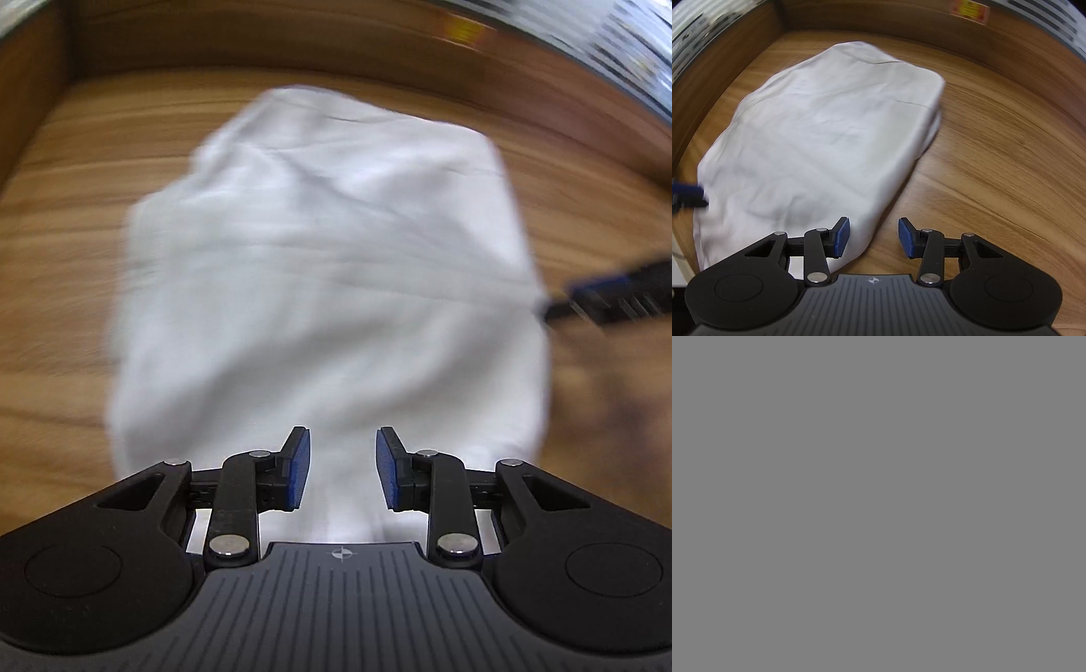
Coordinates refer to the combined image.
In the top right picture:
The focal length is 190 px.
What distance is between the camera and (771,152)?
21.7 centimetres

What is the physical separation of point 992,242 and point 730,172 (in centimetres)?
36.7

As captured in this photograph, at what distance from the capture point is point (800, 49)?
37.8cm

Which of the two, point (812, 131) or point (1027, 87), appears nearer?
point (812, 131)

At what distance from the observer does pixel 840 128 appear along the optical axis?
0.207 metres

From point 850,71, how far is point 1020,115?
1.012 ft

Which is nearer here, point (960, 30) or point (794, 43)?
point (960, 30)

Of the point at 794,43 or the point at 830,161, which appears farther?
the point at 794,43

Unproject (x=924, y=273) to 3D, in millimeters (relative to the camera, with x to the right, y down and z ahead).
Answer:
(18, 33, 61)

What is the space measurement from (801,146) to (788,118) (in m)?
0.072

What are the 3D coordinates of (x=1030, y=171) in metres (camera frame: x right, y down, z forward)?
(0.246, -0.011, 0.229)

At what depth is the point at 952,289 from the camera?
0.162 feet

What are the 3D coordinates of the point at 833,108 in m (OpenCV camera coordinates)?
(-0.053, -0.092, 0.239)

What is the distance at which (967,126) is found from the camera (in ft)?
0.868

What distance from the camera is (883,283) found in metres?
0.055

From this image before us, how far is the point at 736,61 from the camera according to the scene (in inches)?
12.44

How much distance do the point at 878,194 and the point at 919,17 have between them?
0.350 meters

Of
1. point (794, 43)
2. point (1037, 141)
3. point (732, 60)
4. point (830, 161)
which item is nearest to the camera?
point (830, 161)

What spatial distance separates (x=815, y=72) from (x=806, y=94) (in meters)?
0.051

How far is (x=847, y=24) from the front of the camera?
1.126 feet

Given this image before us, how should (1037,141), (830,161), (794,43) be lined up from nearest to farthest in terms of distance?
1. (830,161)
2. (1037,141)
3. (794,43)

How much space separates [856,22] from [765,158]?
36.3 centimetres

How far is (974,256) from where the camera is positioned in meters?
0.069
